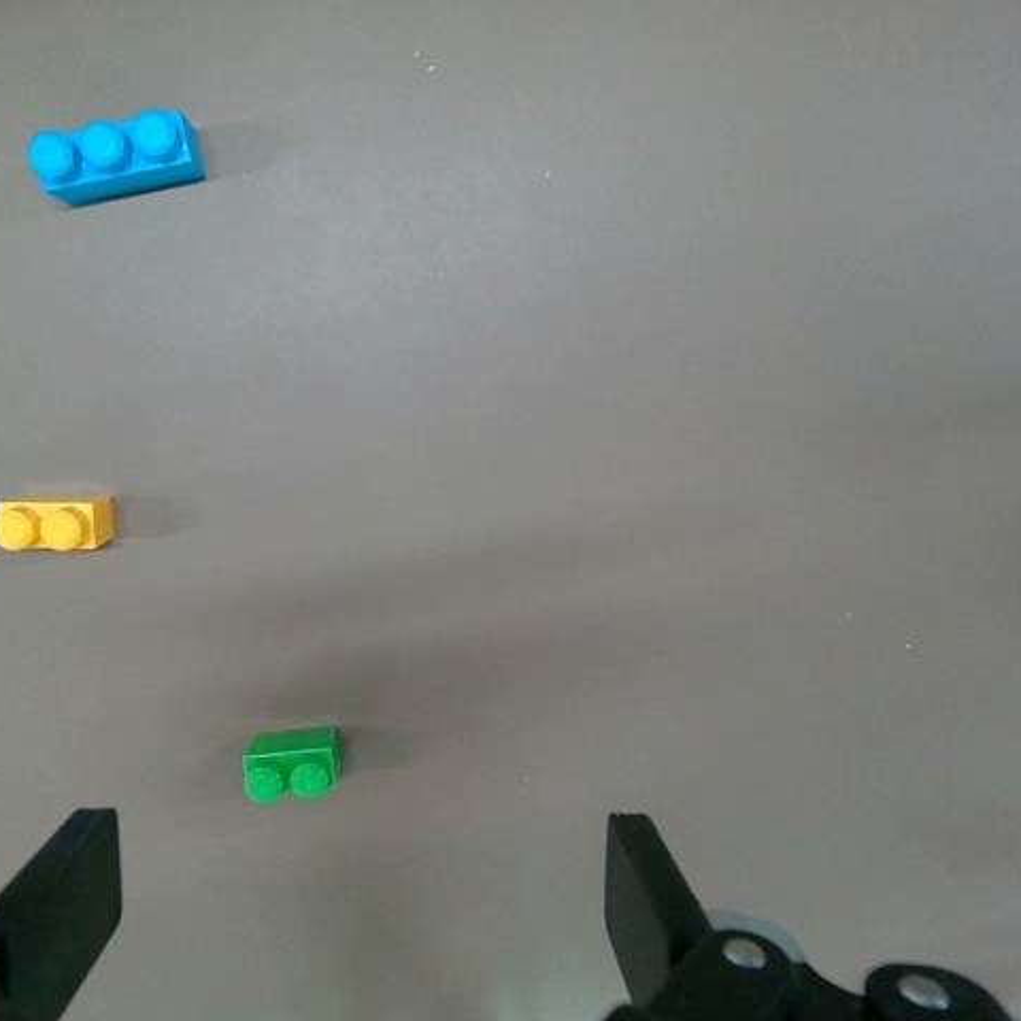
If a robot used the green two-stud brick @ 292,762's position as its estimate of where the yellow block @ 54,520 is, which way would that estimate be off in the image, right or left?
right
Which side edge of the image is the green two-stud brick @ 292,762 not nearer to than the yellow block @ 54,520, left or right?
left
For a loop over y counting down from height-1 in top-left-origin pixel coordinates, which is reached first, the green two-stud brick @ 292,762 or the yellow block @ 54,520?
the green two-stud brick
